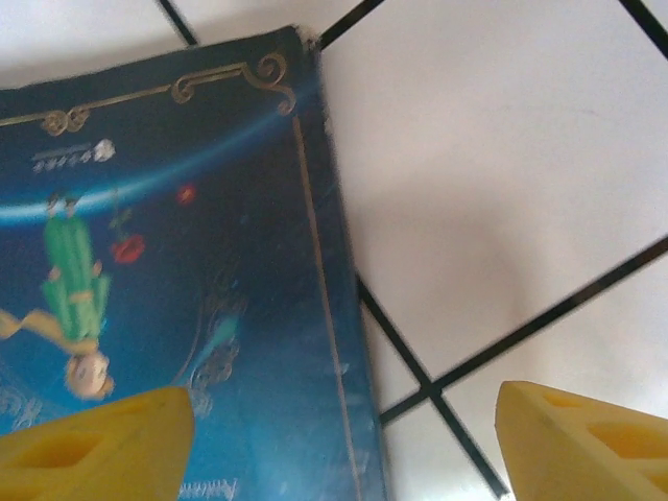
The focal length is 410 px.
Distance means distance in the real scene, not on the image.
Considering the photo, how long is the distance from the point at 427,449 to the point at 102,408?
0.277 ft

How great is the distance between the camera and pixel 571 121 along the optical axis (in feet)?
0.356

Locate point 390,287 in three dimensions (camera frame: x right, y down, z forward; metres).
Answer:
(0.016, 0.009, 0.118)

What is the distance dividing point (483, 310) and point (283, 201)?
2.47 inches

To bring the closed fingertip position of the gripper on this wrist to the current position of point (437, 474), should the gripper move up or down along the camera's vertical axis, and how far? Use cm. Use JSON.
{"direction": "down", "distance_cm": 2.8}

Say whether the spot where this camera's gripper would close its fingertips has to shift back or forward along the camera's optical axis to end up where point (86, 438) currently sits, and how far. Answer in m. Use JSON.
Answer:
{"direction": "back", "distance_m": 0.023}

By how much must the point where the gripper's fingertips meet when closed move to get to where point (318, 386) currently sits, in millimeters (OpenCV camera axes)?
(-6, 2, 20)

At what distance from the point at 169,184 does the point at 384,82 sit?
6.8 centimetres

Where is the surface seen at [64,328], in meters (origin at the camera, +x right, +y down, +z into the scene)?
(-0.080, 0.022, 0.121)

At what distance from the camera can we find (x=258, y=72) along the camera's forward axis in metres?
0.113

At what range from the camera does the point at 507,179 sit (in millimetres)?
112

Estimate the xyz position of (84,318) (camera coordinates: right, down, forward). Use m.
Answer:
(-0.074, 0.019, 0.121)

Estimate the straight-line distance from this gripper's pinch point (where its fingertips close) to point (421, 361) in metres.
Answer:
0.033

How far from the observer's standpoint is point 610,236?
10.7 centimetres

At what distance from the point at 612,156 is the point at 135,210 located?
13.1cm

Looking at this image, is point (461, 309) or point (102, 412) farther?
point (461, 309)

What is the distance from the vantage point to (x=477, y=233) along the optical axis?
113mm

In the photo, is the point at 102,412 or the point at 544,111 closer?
the point at 102,412

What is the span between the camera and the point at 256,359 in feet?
0.379

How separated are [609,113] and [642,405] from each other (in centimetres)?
7.7

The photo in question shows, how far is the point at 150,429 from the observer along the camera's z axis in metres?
0.075

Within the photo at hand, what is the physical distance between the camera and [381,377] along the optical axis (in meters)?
0.119

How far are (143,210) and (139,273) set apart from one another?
0.018m

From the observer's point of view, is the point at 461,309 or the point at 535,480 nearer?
the point at 535,480

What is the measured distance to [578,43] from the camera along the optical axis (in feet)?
0.354
